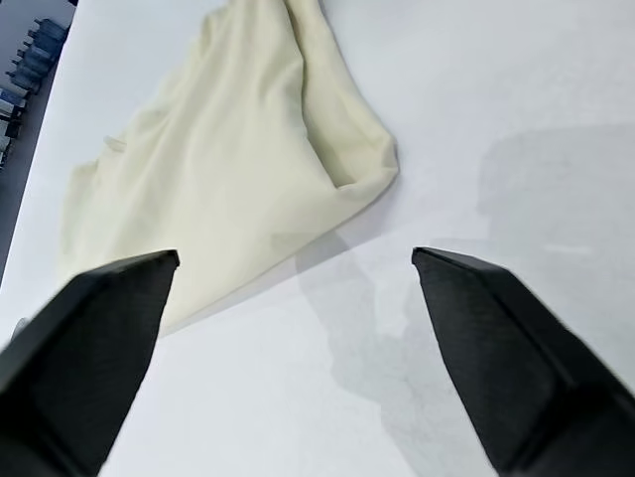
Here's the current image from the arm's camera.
The camera depth at pixel (196,125) is 244 mm.
Comparing pixel (218,454) and pixel (102,444), the more distant object is pixel (218,454).
Measured in 3D, the distance from pixel (302,388) to pixel (210,428) is 69 mm.
The distance from pixel (498,313) to pixel (218,454) is 171 mm.
Straight-line distance, pixel (102,444) to pixel (389,287): 110 mm.
